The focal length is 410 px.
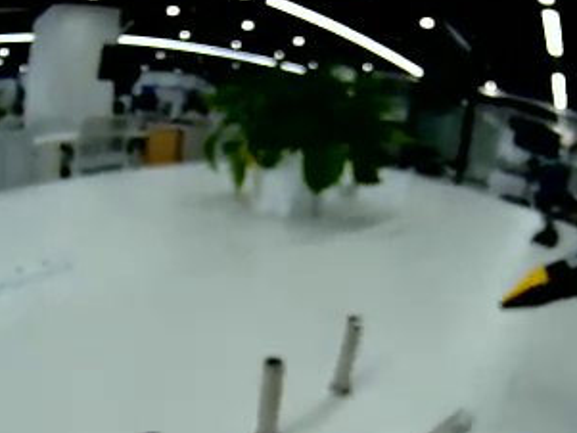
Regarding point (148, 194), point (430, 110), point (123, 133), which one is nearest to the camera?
point (148, 194)

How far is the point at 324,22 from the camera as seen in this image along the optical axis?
5162mm

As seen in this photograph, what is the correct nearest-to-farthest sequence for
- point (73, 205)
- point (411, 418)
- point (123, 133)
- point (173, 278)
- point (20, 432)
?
1. point (20, 432)
2. point (411, 418)
3. point (173, 278)
4. point (73, 205)
5. point (123, 133)

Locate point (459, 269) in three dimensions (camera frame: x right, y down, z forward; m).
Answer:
(0.258, 0.071, 0.576)

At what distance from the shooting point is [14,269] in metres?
0.414

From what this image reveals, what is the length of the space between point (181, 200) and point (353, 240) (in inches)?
14.14

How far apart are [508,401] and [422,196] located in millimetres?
1020

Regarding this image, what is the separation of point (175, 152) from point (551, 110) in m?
4.806

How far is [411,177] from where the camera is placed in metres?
1.703

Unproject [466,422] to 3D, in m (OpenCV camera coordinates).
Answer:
(0.122, 0.134, 0.230)

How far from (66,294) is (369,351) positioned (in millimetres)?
303

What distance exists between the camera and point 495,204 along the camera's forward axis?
1431 millimetres

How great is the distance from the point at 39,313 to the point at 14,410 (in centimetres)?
13.9

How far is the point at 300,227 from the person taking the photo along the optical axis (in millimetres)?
688

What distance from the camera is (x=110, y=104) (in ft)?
14.461

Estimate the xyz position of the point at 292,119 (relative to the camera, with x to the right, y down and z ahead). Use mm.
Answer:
(6, -159, 653)

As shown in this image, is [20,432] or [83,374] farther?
[83,374]

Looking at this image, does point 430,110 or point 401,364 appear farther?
point 430,110

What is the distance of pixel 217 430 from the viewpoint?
0.712 ft

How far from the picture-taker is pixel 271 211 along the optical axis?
2.465 feet

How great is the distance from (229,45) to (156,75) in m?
1.184

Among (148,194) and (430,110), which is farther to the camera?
(430,110)

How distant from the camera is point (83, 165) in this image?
2710 millimetres
